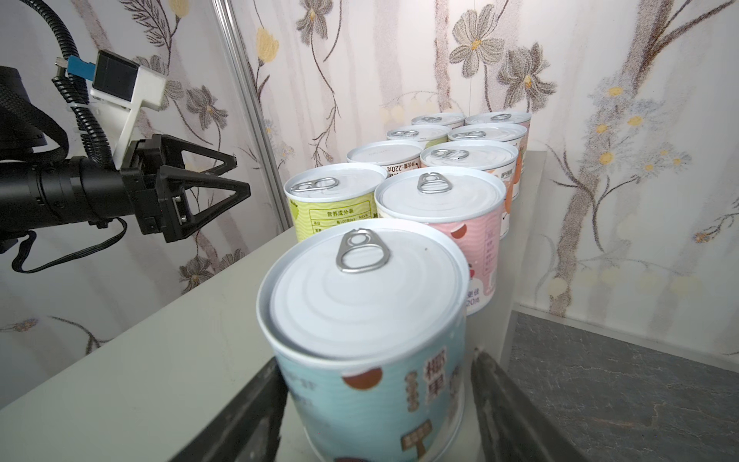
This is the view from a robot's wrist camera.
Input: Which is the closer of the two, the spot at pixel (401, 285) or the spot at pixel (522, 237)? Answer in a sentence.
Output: The spot at pixel (401, 285) is closest.
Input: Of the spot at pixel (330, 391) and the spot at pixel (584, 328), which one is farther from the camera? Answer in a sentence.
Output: The spot at pixel (584, 328) is farther.
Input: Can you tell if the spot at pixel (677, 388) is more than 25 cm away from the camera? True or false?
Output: True.
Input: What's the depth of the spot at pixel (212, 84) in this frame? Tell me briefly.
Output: 66.8 cm.
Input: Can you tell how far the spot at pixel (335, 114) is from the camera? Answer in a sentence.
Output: Its depth is about 66.5 cm.
